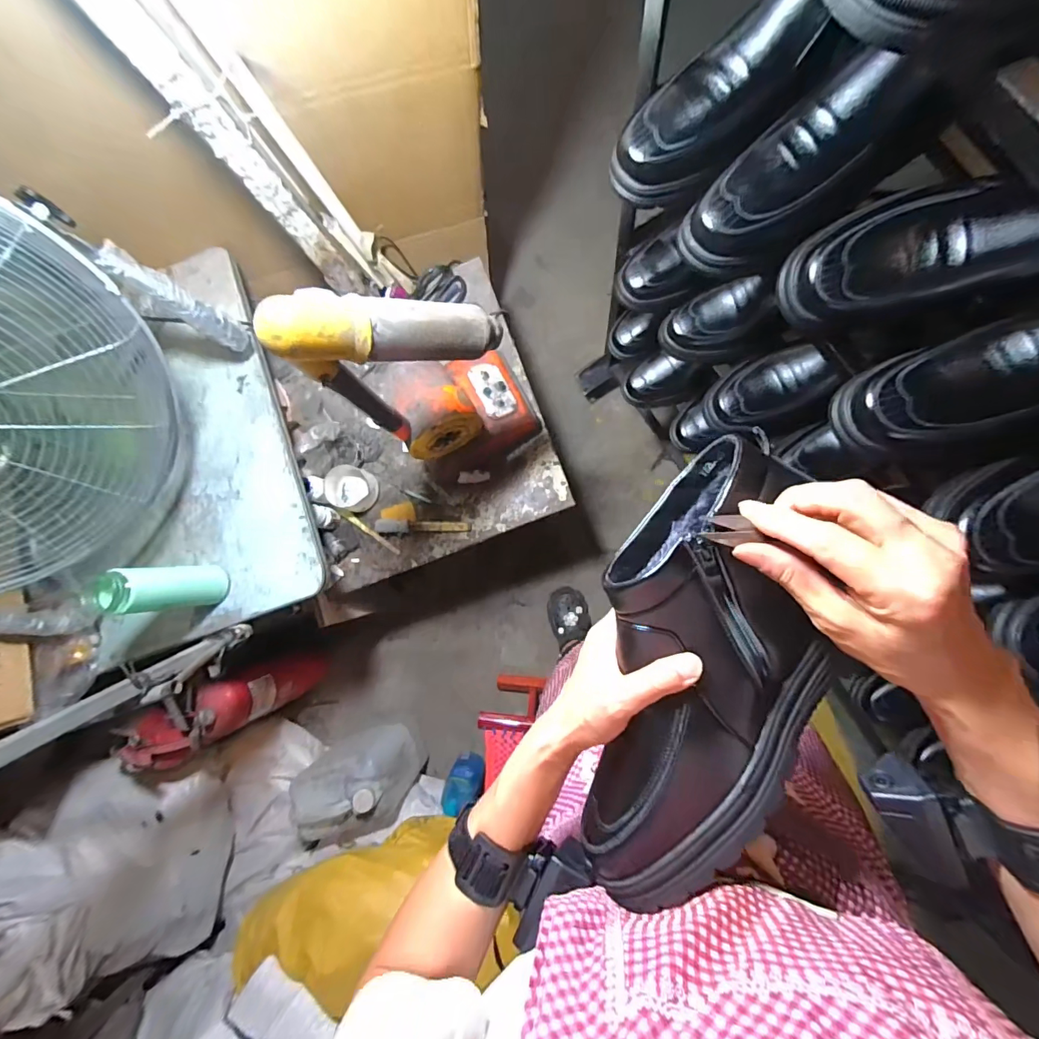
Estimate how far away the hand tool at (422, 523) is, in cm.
90.1
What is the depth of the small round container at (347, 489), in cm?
92.6
